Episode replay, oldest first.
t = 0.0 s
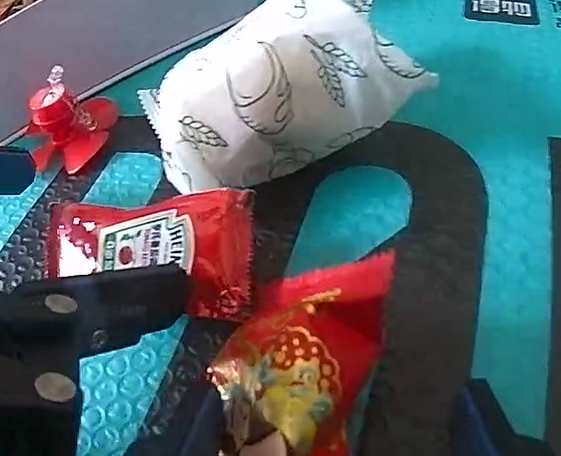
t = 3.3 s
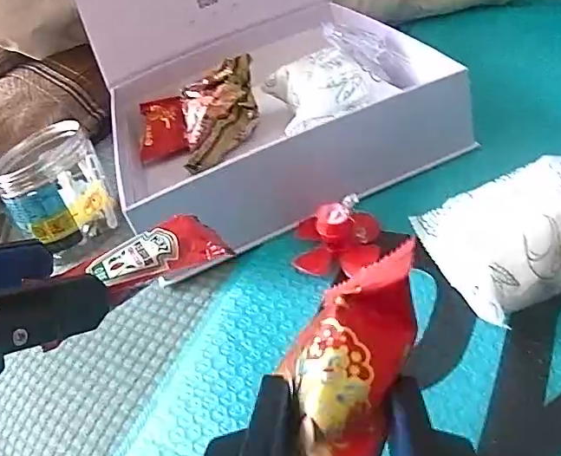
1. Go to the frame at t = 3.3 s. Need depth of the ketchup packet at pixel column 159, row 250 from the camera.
7.1 inches.
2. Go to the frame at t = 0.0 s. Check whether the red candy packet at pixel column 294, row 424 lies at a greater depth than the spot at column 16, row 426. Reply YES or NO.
YES.
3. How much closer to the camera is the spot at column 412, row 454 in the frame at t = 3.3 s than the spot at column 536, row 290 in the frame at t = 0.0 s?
2.0 inches.
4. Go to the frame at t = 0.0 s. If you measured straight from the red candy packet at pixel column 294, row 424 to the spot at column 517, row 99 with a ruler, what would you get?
6.2 inches.
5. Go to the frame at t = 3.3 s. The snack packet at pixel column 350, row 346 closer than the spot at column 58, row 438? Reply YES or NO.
YES.
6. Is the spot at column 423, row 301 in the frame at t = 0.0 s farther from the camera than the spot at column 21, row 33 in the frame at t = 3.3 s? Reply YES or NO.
NO.
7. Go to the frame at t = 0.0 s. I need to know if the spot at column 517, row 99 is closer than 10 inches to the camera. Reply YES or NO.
YES.
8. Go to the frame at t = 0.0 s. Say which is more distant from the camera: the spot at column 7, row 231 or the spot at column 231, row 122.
The spot at column 7, row 231.
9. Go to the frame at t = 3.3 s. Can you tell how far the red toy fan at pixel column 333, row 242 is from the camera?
11.4 inches.
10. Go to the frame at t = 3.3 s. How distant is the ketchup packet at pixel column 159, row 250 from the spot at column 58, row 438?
6.0 inches.
